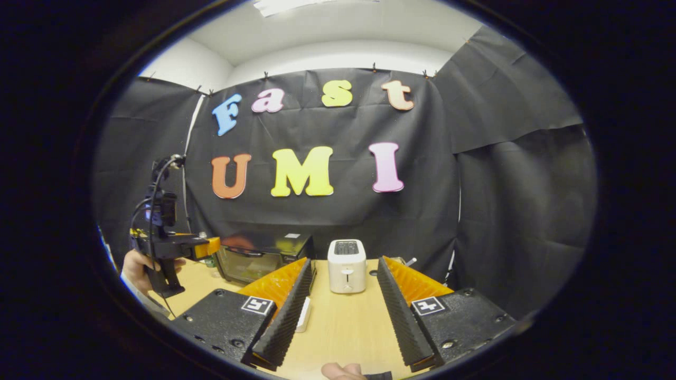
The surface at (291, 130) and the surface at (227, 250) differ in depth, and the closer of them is the surface at (227, 250).
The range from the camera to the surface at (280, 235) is 64.0 cm.
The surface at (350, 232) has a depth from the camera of 87.9 cm.
